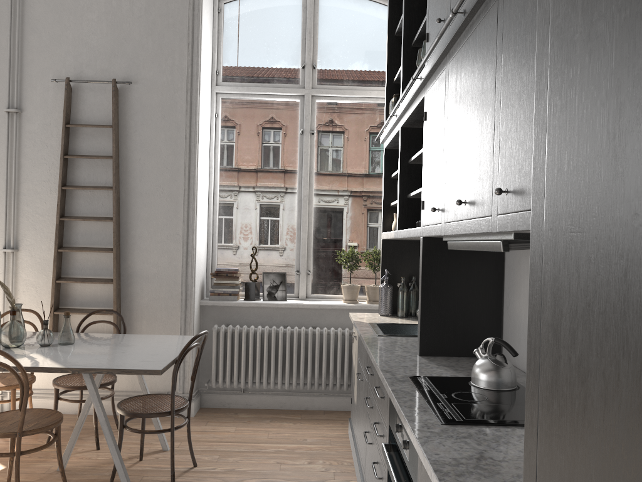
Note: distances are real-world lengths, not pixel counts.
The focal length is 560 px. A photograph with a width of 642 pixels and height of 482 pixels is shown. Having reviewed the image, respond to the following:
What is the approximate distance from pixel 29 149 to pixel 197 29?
1725 mm

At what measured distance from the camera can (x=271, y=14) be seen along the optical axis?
17.0ft

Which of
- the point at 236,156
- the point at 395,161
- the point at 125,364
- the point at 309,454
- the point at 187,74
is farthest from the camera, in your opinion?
the point at 236,156

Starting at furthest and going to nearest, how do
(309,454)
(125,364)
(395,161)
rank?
(395,161) → (309,454) → (125,364)

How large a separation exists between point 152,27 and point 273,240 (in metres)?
2.10

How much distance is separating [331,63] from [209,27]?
45.1 inches

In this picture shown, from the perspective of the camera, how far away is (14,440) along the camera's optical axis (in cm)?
327

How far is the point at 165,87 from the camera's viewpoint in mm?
4662

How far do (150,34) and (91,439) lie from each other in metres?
3.25

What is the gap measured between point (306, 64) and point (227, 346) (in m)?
2.65

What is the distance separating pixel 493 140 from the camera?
1660mm

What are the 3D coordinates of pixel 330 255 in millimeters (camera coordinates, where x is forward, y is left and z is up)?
(5197, -85, -93)

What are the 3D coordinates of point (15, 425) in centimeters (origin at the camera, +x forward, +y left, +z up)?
(302, 166, -98)

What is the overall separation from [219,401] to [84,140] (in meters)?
2.53

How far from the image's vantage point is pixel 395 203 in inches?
159

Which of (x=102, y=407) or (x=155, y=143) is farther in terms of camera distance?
(x=155, y=143)

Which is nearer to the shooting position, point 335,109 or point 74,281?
point 74,281

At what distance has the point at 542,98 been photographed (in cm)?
81

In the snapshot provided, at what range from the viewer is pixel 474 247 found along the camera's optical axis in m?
1.92

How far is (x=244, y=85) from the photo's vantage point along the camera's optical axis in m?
5.16

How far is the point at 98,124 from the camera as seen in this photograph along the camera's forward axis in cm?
465

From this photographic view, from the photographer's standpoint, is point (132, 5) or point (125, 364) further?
point (132, 5)

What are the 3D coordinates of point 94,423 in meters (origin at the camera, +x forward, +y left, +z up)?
(3.90, 1.59, -1.24)
